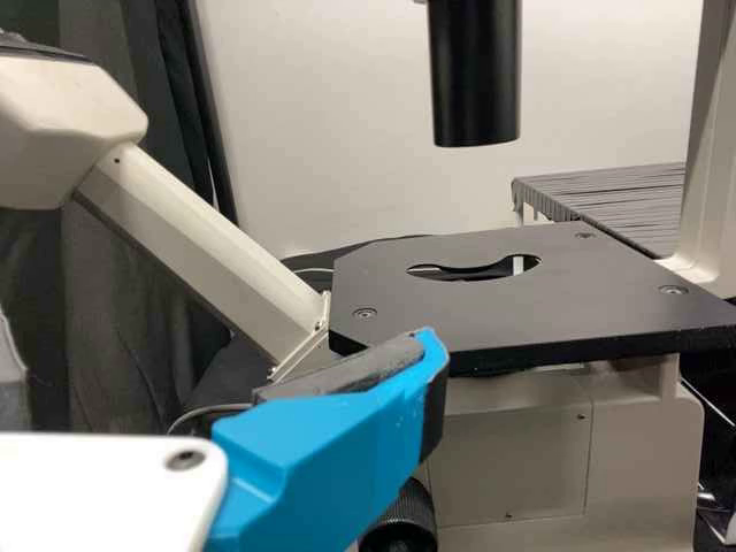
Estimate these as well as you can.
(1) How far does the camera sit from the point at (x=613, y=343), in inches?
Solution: 7.9
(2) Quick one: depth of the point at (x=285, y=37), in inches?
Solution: 38.4
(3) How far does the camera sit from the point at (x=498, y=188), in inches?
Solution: 41.3
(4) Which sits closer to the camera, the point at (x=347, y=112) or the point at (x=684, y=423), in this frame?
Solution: point at (x=684, y=423)
